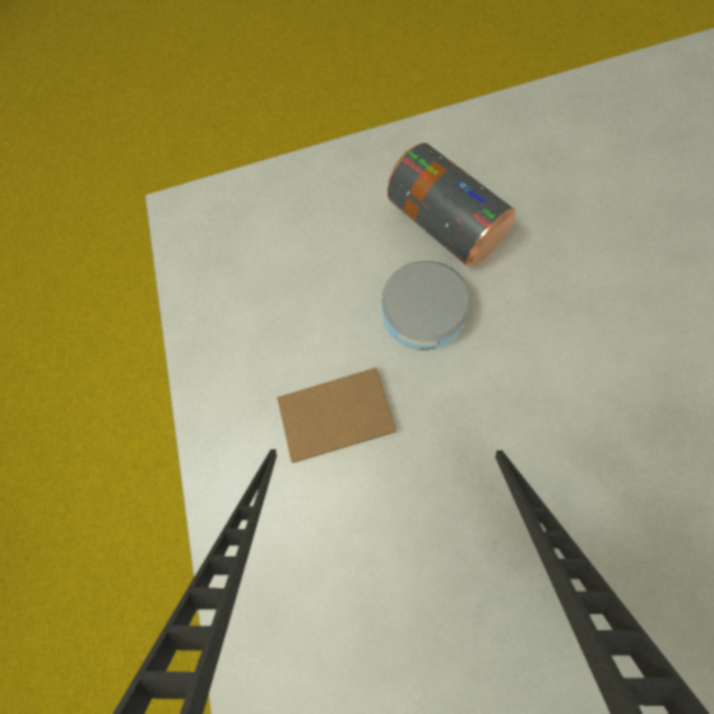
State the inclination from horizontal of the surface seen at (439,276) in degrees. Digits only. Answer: 0
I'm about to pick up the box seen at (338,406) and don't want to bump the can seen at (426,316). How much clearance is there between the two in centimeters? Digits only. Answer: 3.5
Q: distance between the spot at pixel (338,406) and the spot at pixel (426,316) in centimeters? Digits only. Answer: 11.7
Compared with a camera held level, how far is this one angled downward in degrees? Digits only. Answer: 72
